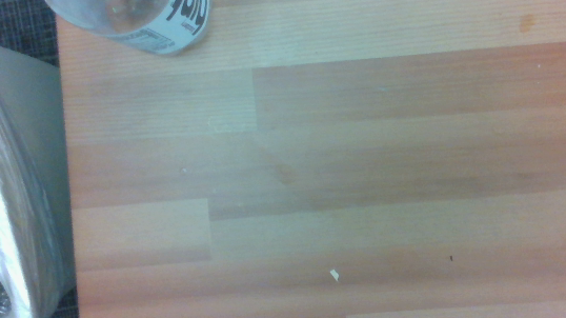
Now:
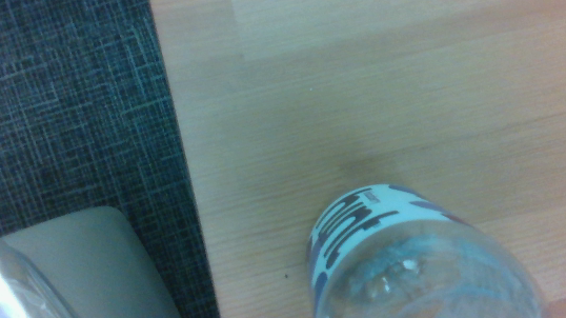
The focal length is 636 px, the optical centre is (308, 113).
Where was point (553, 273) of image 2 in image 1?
[290, 46]
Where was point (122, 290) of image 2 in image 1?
[57, 117]
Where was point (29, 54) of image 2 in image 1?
out of view
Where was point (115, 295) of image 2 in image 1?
[47, 114]
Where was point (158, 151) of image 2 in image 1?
hidden
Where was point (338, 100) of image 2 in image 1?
out of view
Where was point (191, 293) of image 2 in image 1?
hidden
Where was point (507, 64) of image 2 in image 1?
out of view
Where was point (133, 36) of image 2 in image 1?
out of view
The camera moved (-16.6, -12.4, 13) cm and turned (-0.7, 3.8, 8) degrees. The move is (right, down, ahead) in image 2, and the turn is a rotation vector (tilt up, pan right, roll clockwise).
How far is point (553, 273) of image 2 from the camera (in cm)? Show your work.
Same point in image 1: (290, 46)
Lens distortion: small
With the camera's turn undone = (290, 46) rotated by (0.7, -3.8, -8) degrees = (238, 44)
Shift in x = 238 - 553 = -315 px
Pixels from centre = 238 - 308 = -70 px
Depth = (focal length * move right - pixels from centre * move ahead) / shift = (636 * (-16.6) - (-70) * 13) / (-315) = (-10557.6 - (-910)) / (-315) = -9647.6 / (-315) = 30.6 cm
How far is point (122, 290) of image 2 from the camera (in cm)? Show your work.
Same point in image 1: (57, 117)
Lens distortion: small
With the camera's turn undone = (57, 117) rotated by (0.7, -3.8, -8) degrees = (10, 148)
Shift in y = 148 - 290 = -142 px
Pixels from centre = 148 - 113 = 35 px
Depth = (focal length * move down - pixels from centre * move ahead) / shift = (636 * (-12.4) - 35 * 13) / (-142) = (-7886.4 - 455) / (-142) = -8341.4 / (-142) = 58.7 cm
